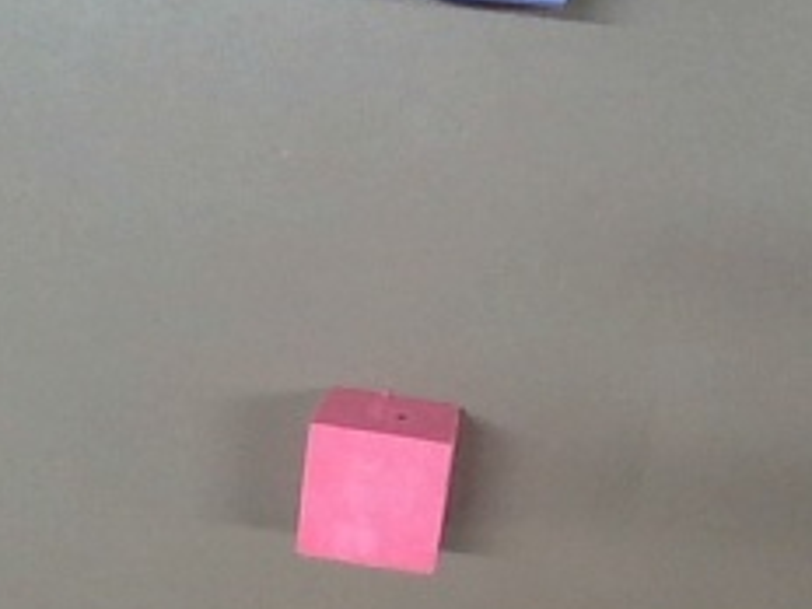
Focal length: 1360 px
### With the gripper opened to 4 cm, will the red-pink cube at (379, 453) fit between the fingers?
no

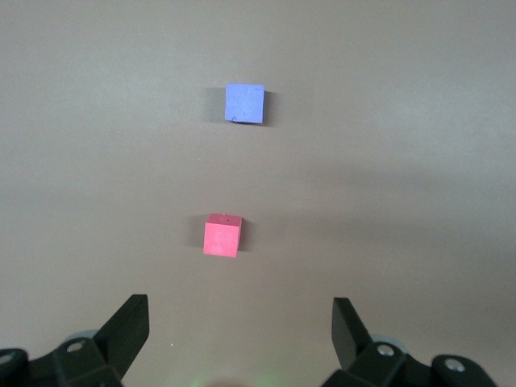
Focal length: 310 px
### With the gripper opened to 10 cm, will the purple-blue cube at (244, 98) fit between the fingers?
yes

